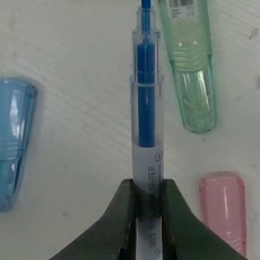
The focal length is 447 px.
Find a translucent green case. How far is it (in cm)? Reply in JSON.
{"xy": [189, 57], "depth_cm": 24.8}
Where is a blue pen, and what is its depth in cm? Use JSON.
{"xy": [145, 72], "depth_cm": 12.0}
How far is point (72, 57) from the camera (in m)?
0.268
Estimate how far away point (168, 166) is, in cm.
27.3
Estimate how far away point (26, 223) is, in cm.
29.0
